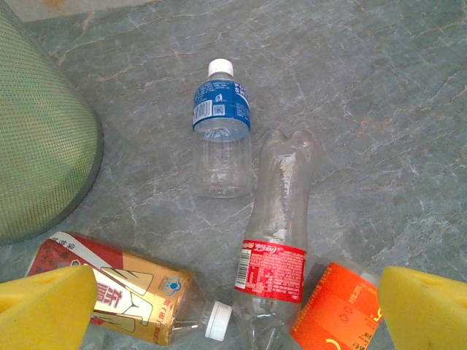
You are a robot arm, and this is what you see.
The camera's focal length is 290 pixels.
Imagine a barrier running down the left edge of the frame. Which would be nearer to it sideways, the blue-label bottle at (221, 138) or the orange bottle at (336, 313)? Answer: the blue-label bottle
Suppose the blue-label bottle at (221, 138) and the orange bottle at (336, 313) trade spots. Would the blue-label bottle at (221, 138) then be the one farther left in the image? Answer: no
